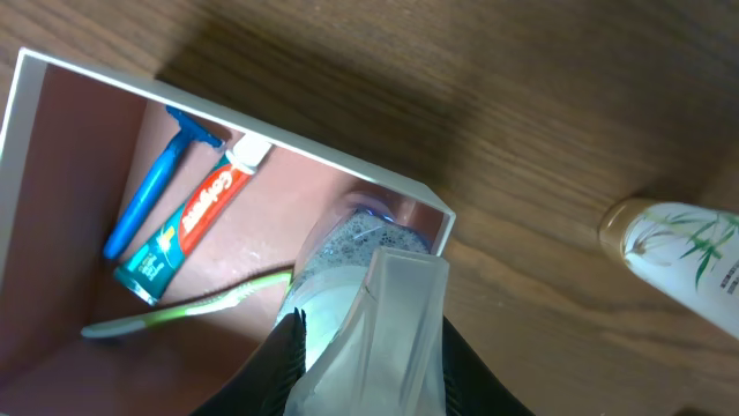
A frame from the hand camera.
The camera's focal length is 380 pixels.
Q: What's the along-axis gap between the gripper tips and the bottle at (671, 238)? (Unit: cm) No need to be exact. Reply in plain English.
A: The gripper's remaining advance to be level with the bottle at (671, 238) is 10 cm.
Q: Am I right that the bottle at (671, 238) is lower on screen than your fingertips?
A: No.
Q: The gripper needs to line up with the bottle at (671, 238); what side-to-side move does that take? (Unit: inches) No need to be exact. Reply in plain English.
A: Lining my fingers up with the bottle at (671, 238) takes a sideways move of 6 in right.
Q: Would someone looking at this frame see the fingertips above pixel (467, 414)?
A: Yes.
